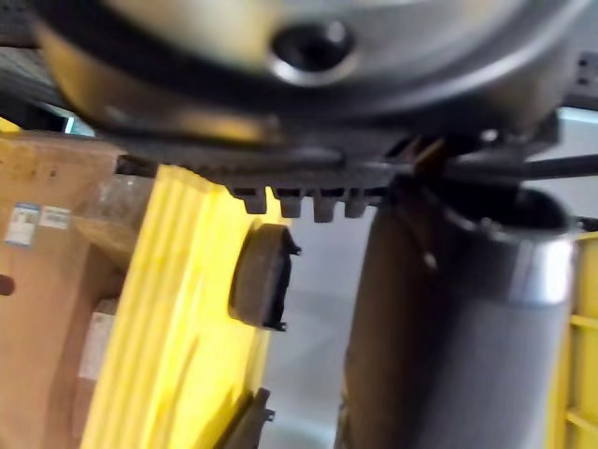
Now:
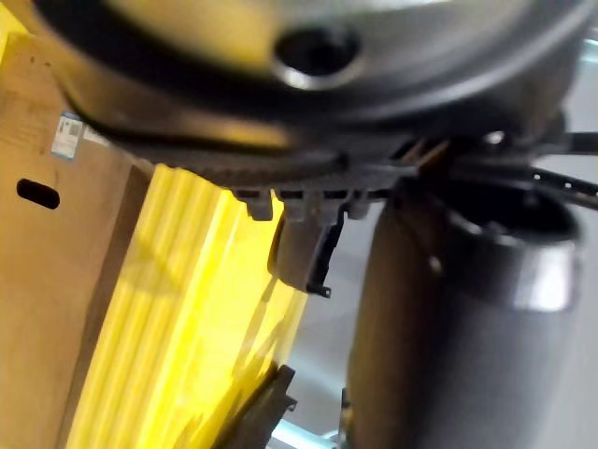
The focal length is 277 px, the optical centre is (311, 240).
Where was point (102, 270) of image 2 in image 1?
[63, 347]
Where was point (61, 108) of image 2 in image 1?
[15, 200]
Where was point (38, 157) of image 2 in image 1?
out of view
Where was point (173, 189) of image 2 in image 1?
[149, 262]
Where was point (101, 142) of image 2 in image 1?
[59, 226]
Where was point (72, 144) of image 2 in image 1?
[27, 232]
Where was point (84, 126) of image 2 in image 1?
[40, 215]
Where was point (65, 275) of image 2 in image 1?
[24, 358]
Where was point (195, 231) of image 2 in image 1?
[168, 289]
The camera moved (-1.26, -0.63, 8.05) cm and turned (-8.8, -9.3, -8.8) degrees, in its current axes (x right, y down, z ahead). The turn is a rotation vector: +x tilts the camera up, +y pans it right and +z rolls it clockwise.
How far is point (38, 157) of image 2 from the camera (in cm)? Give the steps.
Same point in image 1: out of view, so can't triangulate
Depth ≈ 39.1 cm
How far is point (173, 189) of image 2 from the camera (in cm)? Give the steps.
Same point in image 1: (149, 262)
Lens distortion: small
With the camera's turn undone = (149, 262) rotated by (8.8, 9.3, 8.8) degrees = (206, 199)
Shift in x = 206 - 173 = 33 px
Pixels from centre = 206 - 311 = -105 px
Depth = (focal length * move right - pixels from centre * move ahead) / shift = (277 * (-1.26) - (-105) * 8.05) / 33 = (-349.02 - (-845.25)) / 33 = 496.23 / 33 = 15.0 cm
